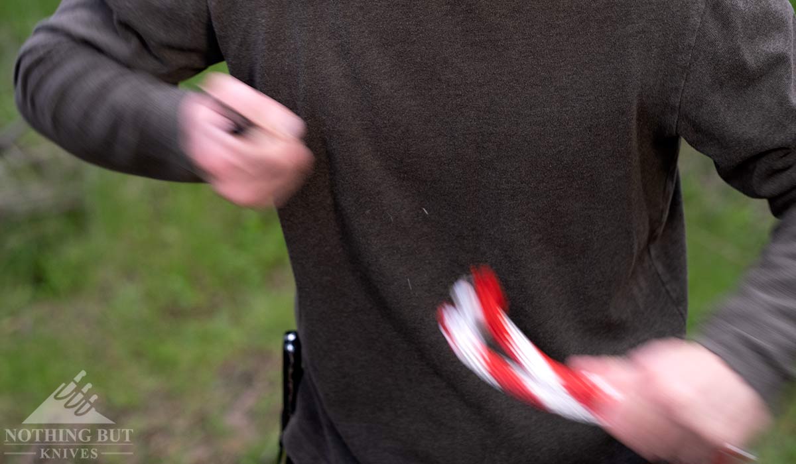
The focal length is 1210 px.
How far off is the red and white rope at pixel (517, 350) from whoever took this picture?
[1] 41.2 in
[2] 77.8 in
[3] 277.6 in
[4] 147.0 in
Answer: [1] 41.2 in
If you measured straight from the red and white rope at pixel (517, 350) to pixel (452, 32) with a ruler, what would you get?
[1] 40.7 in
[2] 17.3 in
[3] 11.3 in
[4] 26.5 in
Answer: [3] 11.3 in
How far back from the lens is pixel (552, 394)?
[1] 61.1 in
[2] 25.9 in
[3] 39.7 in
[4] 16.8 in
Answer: [3] 39.7 in
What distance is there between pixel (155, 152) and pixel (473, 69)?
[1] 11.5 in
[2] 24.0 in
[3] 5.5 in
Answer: [1] 11.5 in
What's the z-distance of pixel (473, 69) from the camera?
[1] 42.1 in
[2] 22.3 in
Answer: [1] 42.1 in
